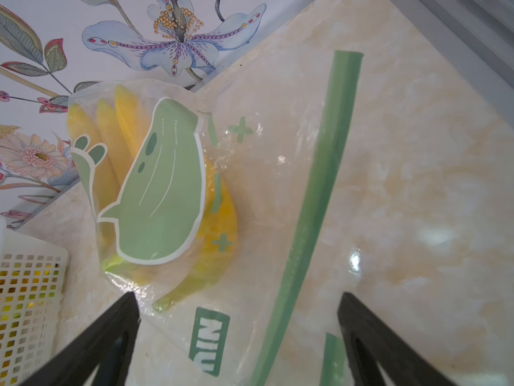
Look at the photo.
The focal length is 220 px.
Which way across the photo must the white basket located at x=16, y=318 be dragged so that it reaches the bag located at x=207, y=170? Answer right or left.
right
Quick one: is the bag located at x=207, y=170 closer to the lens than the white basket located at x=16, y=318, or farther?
closer
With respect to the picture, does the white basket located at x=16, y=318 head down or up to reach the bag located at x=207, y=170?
up
